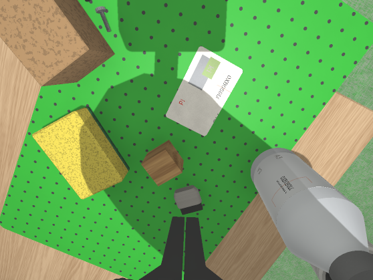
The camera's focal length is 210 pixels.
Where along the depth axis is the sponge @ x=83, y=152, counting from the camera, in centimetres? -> The depth is 23.0 centimetres.
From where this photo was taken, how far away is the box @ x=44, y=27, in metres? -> Estimated at 0.166 metres.
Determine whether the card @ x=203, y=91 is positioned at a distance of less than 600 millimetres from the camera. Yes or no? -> Yes
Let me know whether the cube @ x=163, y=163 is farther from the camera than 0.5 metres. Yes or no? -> No
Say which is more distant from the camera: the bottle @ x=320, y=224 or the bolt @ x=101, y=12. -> Farther: the bolt
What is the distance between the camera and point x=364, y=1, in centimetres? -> I'd say 99.0 centimetres.
